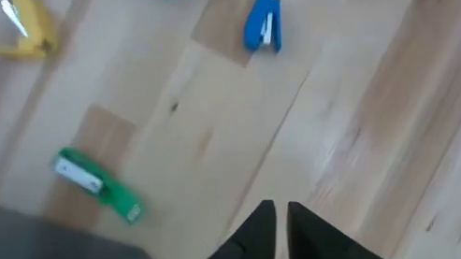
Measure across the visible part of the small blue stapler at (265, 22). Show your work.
True size ~ 2.4 cm
Edge pixels: (246, 22), (280, 22)
Apparent size = 280 - 246 = 34 px
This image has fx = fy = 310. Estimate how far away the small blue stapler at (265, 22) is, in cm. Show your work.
Depth = focal length * true size / apparent size = 310 * 2.4 / 34 = 21.9 cm
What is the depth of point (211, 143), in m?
0.227
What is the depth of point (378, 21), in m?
0.225
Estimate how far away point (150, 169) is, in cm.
22.7
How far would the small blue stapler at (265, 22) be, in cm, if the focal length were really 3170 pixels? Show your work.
Depth = focal length * true size / apparent size = 3170 * 2.4 / 34 = 223.8 cm
